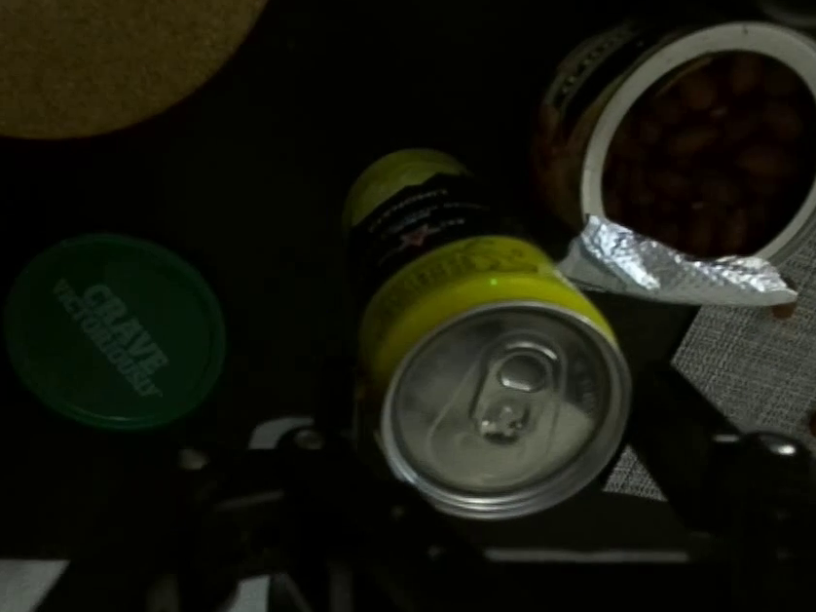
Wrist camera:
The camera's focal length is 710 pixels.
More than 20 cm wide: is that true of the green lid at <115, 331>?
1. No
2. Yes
1. No
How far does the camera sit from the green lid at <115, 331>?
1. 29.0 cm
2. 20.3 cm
1. 29.0 cm
